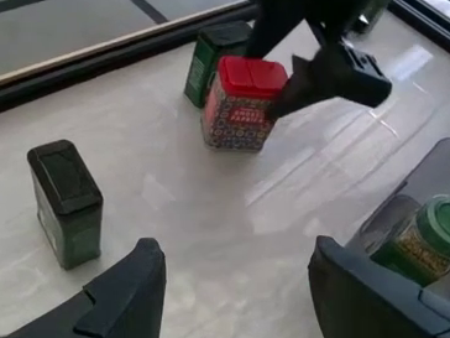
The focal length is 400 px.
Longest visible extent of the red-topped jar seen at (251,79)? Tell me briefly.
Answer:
The real-world length of the red-topped jar seen at (251,79) comes to approximately 0.09 metres.
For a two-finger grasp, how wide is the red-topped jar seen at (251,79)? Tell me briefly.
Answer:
Measured across, the red-topped jar seen at (251,79) comes to 0.05 metres.
